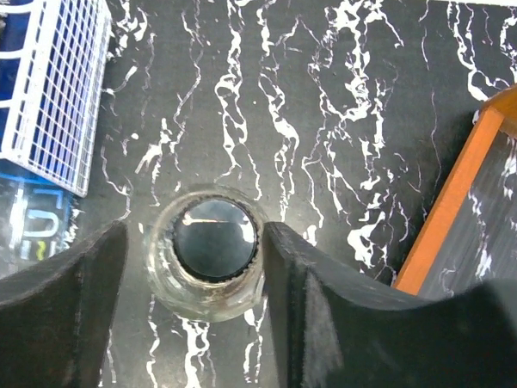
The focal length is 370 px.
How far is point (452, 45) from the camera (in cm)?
42.1
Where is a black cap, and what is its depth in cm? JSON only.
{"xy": [215, 235], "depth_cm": 12.0}
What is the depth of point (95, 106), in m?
0.38
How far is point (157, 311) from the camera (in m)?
0.35
